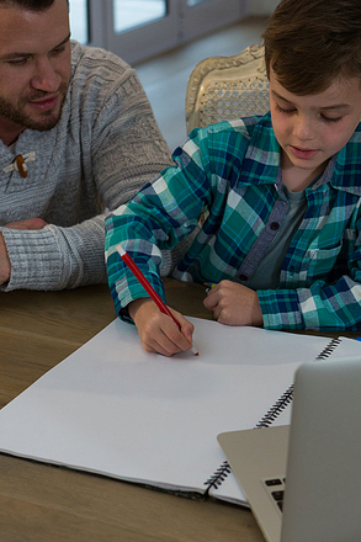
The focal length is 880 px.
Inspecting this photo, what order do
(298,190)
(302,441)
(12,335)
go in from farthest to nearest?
(298,190), (12,335), (302,441)

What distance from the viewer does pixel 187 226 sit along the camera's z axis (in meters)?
1.16

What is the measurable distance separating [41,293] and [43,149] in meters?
0.30

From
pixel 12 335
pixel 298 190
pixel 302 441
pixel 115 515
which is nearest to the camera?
pixel 302 441

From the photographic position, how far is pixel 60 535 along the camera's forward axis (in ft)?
2.18

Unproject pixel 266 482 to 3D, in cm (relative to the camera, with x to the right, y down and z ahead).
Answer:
(7, 17, 72)

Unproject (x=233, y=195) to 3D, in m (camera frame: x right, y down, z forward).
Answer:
(0.07, -0.10, 1.17)

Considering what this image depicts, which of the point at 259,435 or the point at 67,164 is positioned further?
the point at 67,164

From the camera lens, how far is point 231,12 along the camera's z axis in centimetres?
591

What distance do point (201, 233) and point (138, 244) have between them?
181 millimetres

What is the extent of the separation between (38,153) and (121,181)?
0.44 ft

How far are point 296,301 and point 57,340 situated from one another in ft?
0.92

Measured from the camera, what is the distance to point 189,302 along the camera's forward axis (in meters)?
1.08

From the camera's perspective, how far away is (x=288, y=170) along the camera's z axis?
1.18 m

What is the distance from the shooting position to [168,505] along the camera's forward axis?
701mm

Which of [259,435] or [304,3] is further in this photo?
[304,3]

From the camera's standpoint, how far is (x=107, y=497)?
2.32ft

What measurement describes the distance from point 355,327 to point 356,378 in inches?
18.4

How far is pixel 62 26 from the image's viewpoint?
47.8 inches

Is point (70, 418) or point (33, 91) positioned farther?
point (33, 91)

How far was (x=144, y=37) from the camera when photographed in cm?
498

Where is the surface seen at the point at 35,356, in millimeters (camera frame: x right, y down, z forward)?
(-155, 92, 941)

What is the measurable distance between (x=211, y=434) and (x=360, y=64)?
0.49 meters
